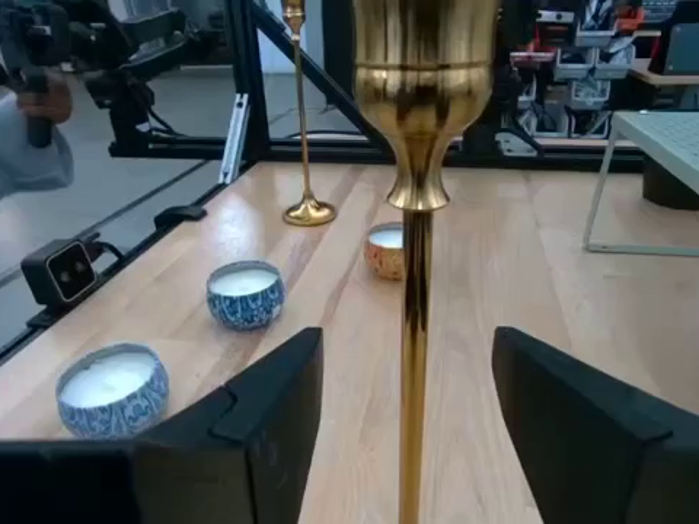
Q1. How much distance separates the camera from pixel (676, 451)?
A1. about 53mm

Q2. Depth of pixel (506, 440) from the viewer?
A2. about 279mm

Q3. Depth of pixel (114, 395) from the viewer?
A3. about 284mm

Q4. Depth reading at pixel (338, 331)?
A4. about 378mm

Q5. I need to know if pixel (73, 259) is closer than 660mm to the camera. Return a boolean.
A5. true

Q6. Which has the larger depth value, pixel (185, 382) or pixel (628, 76)?
A6. pixel (628, 76)

Q7. How far from pixel (73, 259) is pixel (338, 331)?
A7. about 244mm

Q8. What's the straight distance from pixel (114, 395) over to pixel (185, 382)?
A8. about 57mm

